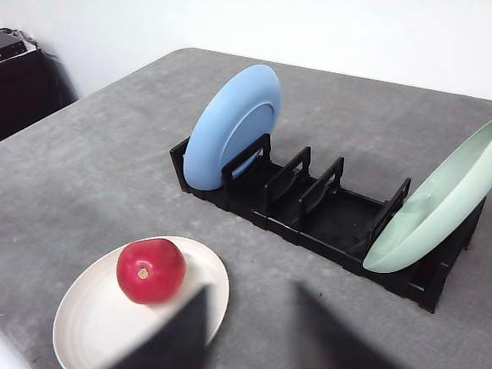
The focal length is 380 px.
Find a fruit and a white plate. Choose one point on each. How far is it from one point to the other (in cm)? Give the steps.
Fruit: at (151, 265), depth ≈ 41.9 cm
White plate: at (98, 326), depth ≈ 45.2 cm
Offset in the image plane ≈ 10.4 cm
Depth offset = 45.2 - 41.9 = 3.3 cm
Total distance = √(offset in the image plane² + depth offset²) = √(10.4² + 3.3²) = 10.9 cm
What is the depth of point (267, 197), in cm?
50.4
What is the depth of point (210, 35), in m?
1.056
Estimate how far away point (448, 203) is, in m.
0.314
